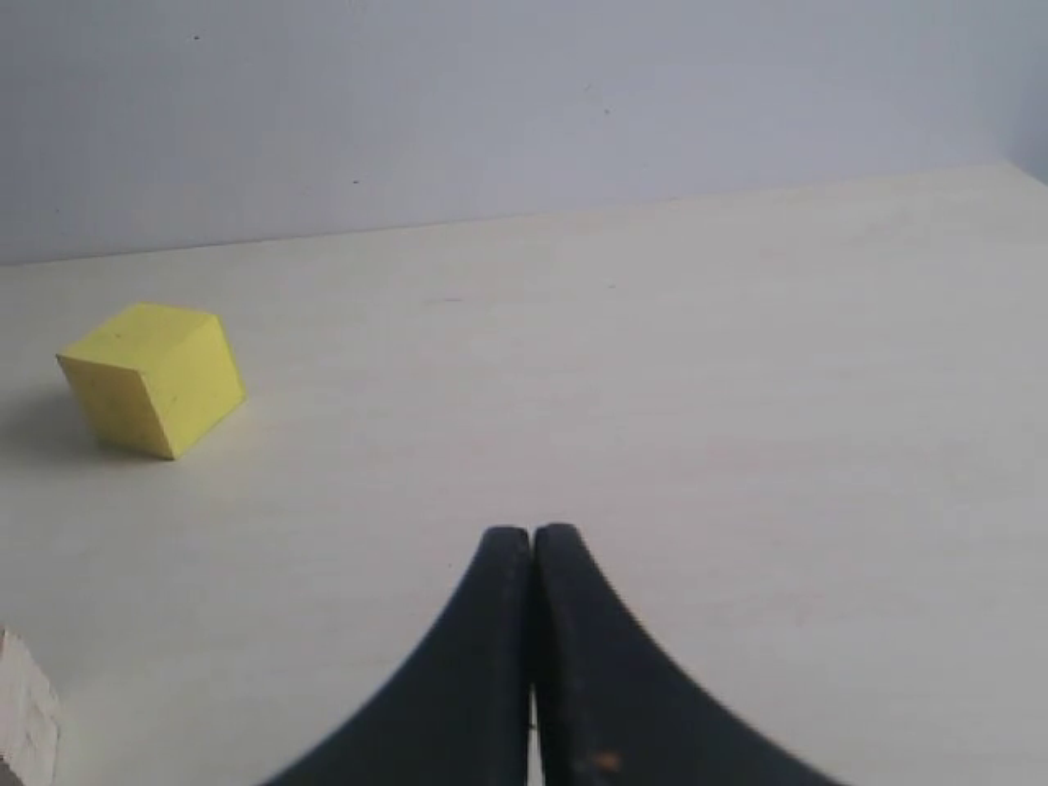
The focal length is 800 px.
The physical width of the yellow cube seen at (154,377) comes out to 3.3 inches.
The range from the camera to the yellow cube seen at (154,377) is 16.6 inches.
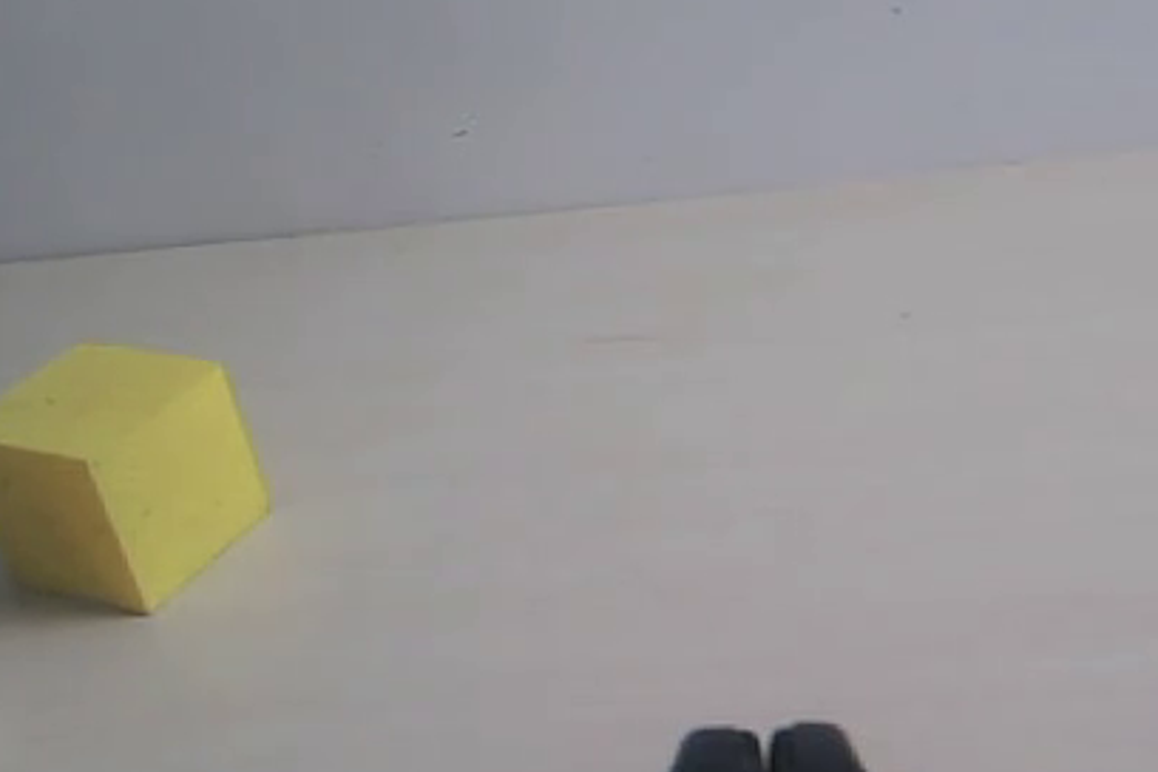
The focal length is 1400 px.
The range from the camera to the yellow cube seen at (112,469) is 16.6 inches.
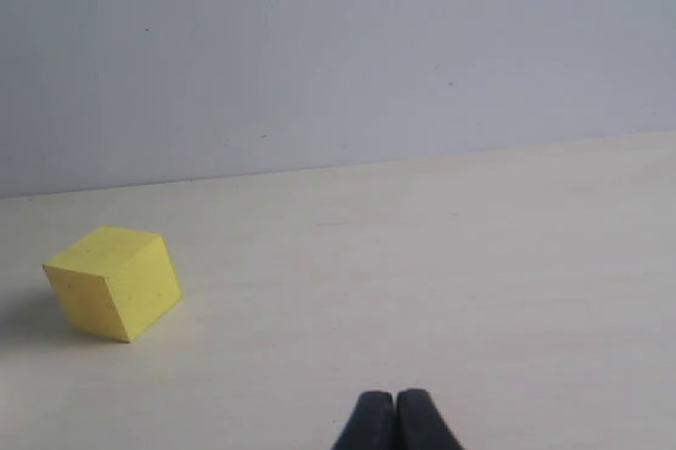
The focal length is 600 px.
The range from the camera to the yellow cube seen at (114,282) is 16.6 inches.
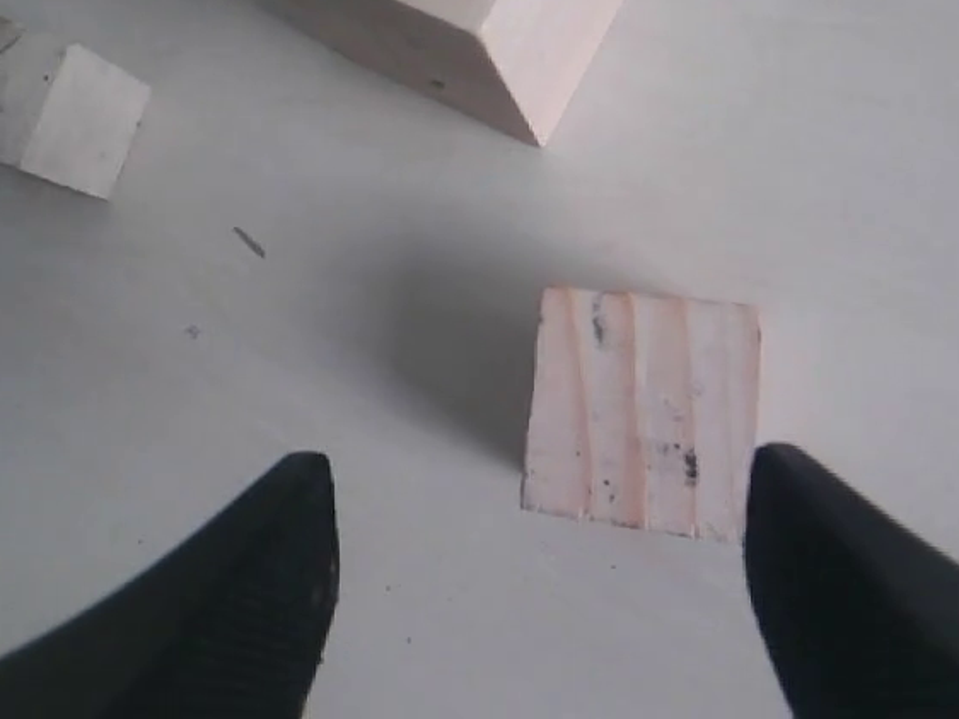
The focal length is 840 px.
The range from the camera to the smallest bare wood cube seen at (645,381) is 7.3 inches.
